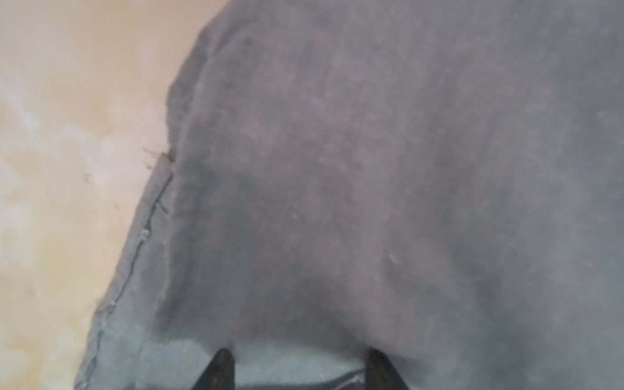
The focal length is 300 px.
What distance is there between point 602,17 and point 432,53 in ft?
0.107

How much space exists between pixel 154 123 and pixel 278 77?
35 millimetres

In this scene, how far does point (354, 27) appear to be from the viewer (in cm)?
7.0

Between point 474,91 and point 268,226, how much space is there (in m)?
0.059

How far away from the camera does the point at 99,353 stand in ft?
0.335

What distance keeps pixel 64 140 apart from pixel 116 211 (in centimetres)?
2.4

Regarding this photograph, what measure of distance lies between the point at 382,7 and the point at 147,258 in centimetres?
9.0

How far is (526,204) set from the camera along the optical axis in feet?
0.247

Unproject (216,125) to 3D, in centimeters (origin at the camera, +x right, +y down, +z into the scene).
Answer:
(-2.5, -1.6, 7.6)

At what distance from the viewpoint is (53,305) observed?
0.331 ft

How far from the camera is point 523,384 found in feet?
0.284

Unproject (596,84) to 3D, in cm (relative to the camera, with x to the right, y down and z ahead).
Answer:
(6.1, -2.2, 6.8)

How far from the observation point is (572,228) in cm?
7.6

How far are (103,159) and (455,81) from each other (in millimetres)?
95

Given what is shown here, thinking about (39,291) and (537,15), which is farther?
(39,291)

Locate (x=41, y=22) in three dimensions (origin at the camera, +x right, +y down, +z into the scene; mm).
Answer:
(-71, -42, 75)

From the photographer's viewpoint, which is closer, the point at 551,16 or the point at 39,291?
the point at 551,16

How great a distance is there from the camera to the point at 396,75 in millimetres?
72

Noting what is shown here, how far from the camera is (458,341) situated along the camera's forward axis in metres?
0.086

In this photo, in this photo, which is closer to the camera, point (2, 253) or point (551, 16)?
point (551, 16)

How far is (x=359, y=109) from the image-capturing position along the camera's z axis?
74 mm
